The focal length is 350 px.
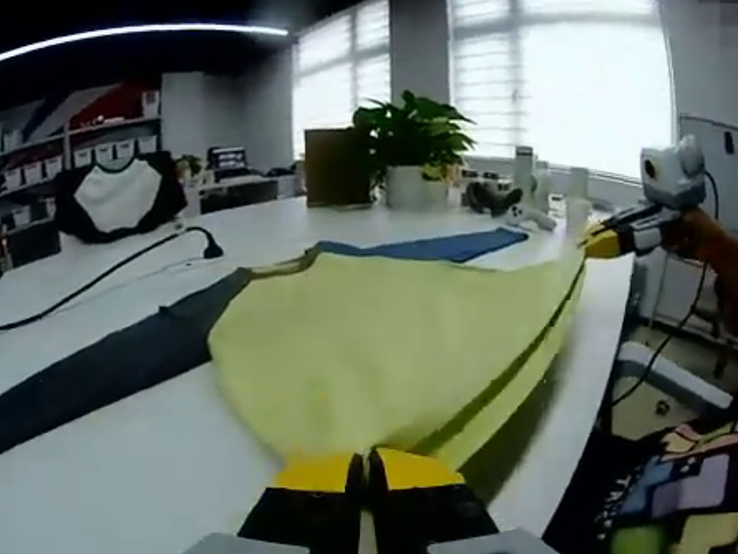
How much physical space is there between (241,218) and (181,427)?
2.780 feet

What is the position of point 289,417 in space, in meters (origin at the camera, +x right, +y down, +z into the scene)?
(-0.047, 0.082, 0.191)

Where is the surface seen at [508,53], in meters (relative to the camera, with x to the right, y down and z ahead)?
(1.035, -1.692, 2.079)

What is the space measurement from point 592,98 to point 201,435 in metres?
2.602

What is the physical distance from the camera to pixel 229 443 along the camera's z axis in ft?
0.605

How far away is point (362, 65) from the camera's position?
3138 mm

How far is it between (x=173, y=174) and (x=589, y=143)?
238.9 centimetres

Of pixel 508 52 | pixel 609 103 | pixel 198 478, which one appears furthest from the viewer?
pixel 508 52

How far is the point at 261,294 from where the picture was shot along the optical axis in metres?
0.396

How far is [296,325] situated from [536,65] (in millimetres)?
2608

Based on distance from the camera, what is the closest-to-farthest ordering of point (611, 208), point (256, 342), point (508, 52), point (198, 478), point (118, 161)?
point (198, 478)
point (256, 342)
point (118, 161)
point (611, 208)
point (508, 52)

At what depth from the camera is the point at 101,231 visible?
0.835 m

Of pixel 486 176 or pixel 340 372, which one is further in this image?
pixel 486 176

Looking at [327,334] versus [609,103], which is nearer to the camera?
[327,334]

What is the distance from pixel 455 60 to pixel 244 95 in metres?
3.878

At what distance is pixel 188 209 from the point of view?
105.19 inches

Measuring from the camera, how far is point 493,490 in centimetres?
15.0

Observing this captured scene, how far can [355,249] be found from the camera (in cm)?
55.5

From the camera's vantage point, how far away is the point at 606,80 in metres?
1.638

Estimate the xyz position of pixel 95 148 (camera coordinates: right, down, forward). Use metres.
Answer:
(-3.656, -1.786, 3.369)

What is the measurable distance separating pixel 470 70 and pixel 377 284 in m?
2.685

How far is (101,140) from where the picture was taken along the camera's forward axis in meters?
3.422

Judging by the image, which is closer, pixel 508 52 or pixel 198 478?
pixel 198 478
